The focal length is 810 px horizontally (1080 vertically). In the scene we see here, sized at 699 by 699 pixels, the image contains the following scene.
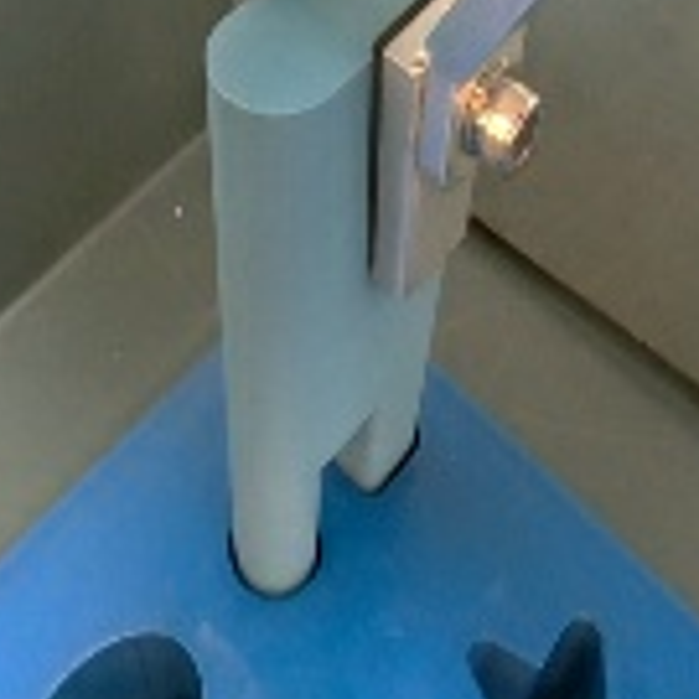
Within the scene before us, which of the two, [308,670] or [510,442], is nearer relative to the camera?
[308,670]

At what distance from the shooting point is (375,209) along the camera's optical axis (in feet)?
0.435

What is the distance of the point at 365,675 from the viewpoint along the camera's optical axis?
17.9cm

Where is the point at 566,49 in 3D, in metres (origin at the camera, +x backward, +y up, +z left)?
(-0.296, 0.082, -0.078)

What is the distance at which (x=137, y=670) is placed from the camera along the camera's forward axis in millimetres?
189

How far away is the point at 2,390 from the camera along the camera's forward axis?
0.879 ft

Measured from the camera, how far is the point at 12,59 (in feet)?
0.862

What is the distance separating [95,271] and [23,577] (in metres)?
0.125

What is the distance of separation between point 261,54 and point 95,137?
199 mm

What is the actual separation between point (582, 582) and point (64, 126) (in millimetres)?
208

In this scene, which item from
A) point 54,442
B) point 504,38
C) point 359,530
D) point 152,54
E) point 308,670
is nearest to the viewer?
point 504,38

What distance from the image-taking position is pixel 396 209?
0.129m

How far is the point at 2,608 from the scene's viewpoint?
18.4cm

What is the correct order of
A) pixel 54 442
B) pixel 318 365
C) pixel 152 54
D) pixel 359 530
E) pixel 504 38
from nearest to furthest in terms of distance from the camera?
pixel 504 38 → pixel 318 365 → pixel 359 530 → pixel 54 442 → pixel 152 54

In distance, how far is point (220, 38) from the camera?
119 mm

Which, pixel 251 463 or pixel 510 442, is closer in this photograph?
pixel 251 463

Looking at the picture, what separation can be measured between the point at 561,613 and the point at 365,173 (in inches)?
4.21

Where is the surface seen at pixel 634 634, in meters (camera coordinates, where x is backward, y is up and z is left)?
(-0.192, -0.050, -0.067)

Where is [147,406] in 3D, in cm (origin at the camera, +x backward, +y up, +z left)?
(-27.0, -1.4, 6.8)

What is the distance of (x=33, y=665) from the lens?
0.177 metres

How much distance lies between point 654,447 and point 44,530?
0.197m

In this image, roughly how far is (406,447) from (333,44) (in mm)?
105

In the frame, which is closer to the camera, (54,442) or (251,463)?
(251,463)
